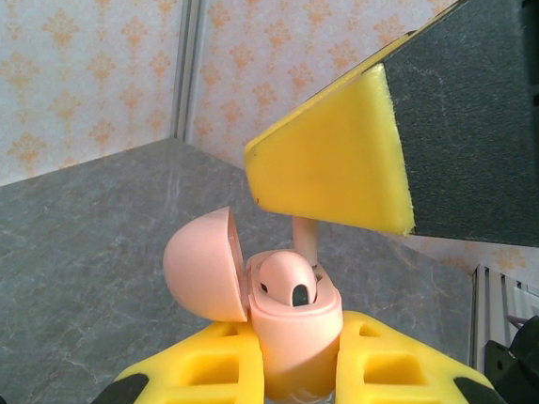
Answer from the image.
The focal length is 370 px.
| breadth of the pink earbud seen at (287, 277) | 1.2 cm |
| measured depth of the pink earbud seen at (287, 277) | 7.7 cm |
